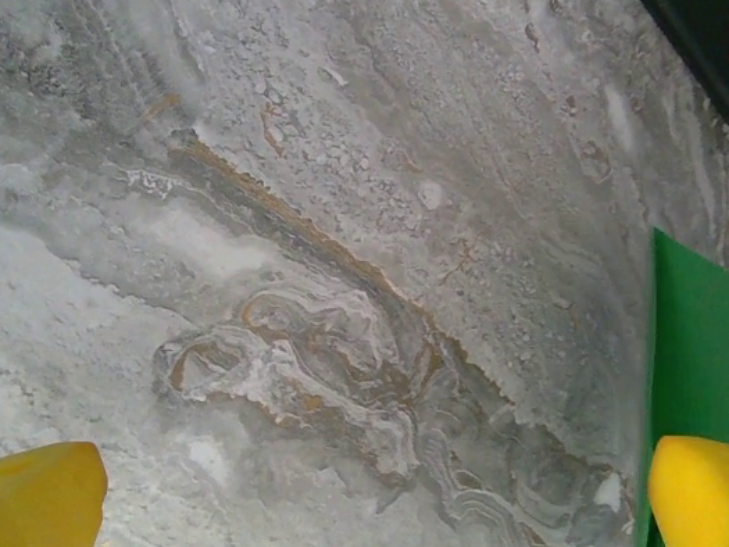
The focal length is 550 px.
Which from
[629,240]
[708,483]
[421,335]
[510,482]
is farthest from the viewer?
[629,240]

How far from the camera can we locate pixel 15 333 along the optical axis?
0.138 m

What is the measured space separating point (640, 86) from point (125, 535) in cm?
27.6

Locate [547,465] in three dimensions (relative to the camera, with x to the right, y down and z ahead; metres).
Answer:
(0.081, 0.085, 0.241)

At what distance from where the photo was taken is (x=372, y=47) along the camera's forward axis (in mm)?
182

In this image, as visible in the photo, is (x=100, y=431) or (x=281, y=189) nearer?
(x=100, y=431)

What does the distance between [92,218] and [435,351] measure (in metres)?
0.124

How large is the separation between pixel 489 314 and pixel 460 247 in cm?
3.1

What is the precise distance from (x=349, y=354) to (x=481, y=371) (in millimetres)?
61

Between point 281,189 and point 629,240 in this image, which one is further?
point 629,240

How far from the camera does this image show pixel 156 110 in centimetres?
15.0

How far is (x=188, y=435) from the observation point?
16.2 centimetres

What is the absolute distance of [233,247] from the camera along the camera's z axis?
0.164 meters

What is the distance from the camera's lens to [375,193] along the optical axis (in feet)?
0.615

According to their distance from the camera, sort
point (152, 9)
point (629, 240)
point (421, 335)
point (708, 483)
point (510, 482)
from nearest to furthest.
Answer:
point (708, 483), point (152, 9), point (421, 335), point (510, 482), point (629, 240)

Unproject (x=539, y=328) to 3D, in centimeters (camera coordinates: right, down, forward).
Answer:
(7.5, 2.3, 23.3)

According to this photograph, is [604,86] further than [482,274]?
Yes

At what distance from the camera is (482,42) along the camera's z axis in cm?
20.6

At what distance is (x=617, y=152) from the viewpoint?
25.0 cm

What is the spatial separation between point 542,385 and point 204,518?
0.480 feet

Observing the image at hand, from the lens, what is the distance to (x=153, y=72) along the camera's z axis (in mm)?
149

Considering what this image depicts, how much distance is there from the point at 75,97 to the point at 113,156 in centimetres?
1.7

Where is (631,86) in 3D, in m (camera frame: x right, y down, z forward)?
(0.125, -0.087, 0.251)
